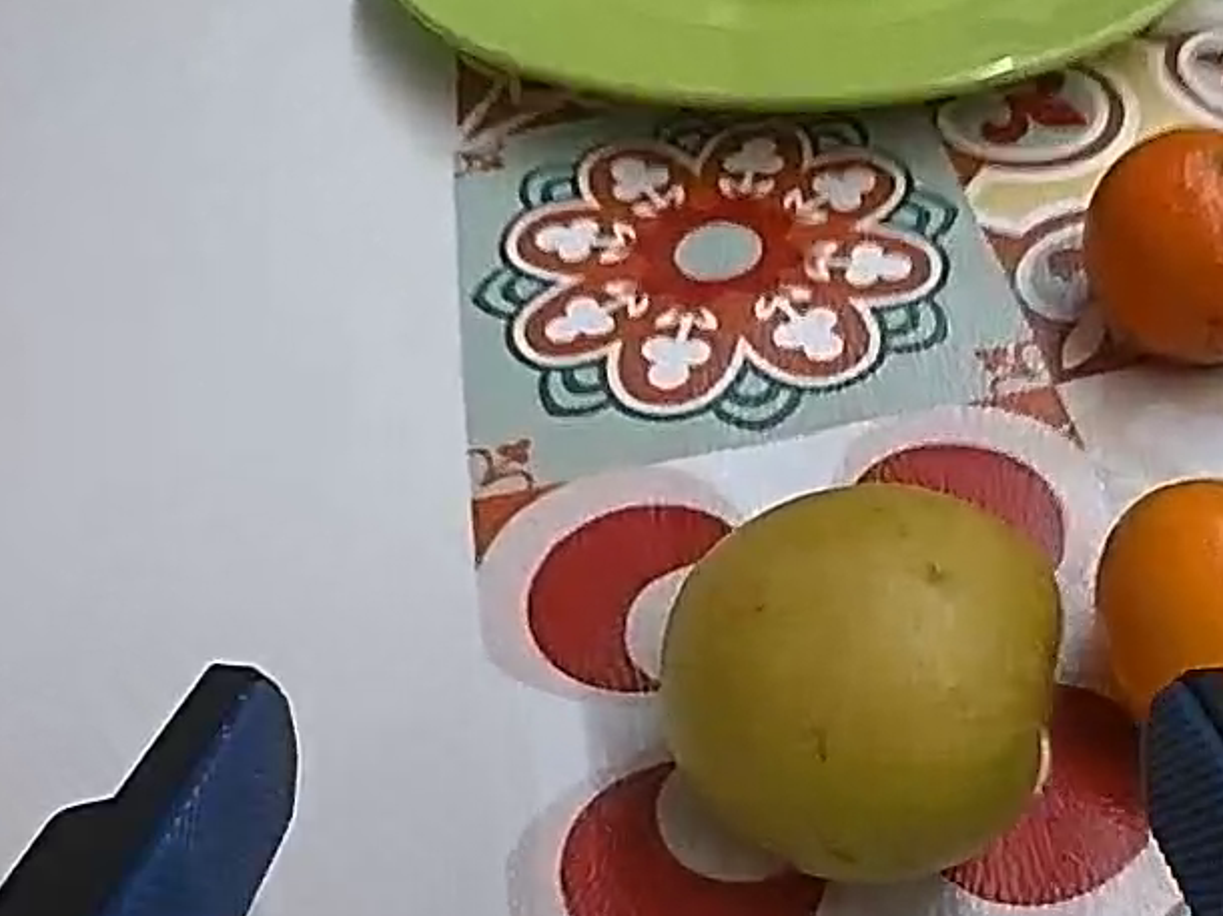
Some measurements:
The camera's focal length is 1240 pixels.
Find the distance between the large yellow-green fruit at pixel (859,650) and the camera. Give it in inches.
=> 5.1in.
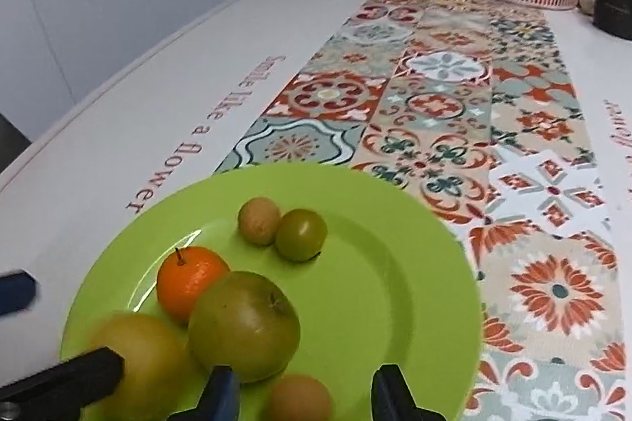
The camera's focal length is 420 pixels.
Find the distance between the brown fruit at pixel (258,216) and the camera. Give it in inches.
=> 9.4in.
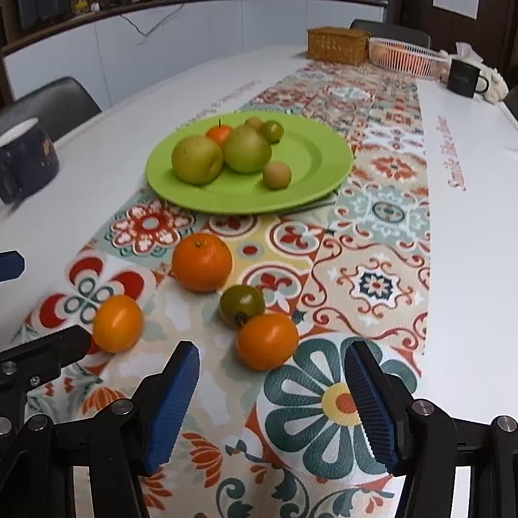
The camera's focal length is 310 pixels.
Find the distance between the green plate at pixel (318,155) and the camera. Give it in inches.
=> 12.7in.
